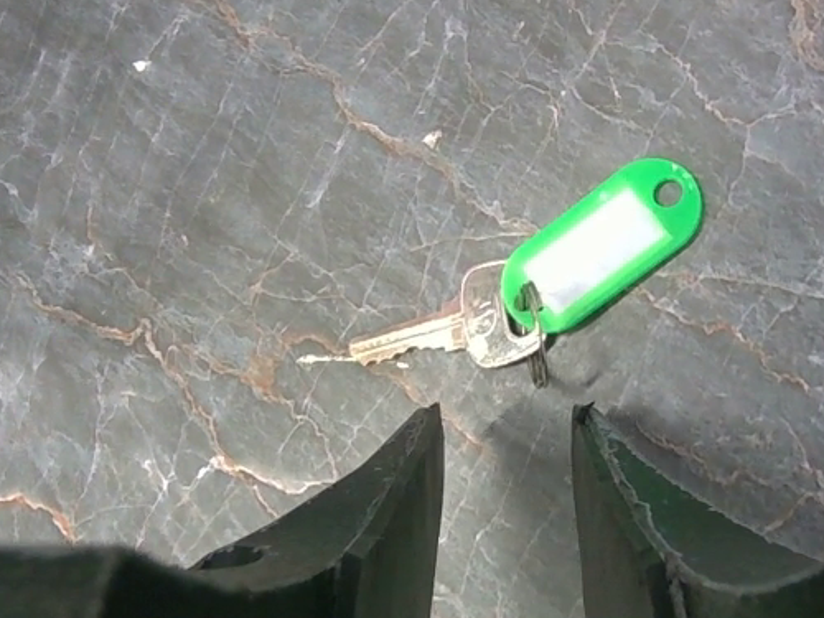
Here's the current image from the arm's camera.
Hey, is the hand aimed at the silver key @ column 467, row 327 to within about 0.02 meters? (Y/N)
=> Y
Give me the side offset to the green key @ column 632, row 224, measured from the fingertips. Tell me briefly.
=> Probably 0.027 meters right.
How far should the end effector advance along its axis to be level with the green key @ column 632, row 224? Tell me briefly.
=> 0.034 meters forward.
